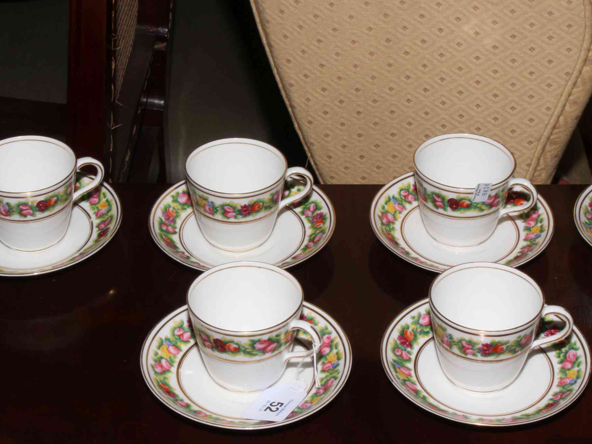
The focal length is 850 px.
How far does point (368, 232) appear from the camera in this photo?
2.80ft

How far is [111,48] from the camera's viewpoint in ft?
3.42

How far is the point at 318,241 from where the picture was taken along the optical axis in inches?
31.7

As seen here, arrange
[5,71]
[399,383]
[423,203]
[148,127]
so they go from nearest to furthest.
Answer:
[399,383] < [423,203] < [148,127] < [5,71]

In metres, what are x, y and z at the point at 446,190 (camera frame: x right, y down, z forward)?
(0.13, -0.03, 0.75)

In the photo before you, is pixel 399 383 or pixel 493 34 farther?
pixel 493 34

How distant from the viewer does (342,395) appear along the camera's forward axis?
66cm

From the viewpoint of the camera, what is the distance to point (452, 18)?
102 cm

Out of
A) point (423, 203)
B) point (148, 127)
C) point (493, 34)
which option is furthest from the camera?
point (148, 127)

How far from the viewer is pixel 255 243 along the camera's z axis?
800 mm

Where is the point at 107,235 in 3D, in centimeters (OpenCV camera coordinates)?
(-18, 1, 82)

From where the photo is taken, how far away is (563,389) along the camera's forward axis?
2.09 feet

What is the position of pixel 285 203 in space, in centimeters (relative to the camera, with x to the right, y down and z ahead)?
(-1, -2, 81)

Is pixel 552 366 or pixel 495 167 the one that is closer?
pixel 552 366

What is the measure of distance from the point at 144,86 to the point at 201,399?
770mm

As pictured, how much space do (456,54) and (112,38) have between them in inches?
16.5

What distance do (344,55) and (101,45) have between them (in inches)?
11.9

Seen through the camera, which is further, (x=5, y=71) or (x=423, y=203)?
(x=5, y=71)

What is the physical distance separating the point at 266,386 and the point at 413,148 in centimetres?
58

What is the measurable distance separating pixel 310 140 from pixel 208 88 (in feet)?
1.06

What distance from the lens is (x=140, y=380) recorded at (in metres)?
0.68

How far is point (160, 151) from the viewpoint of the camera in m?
1.45

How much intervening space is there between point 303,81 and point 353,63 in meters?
0.07
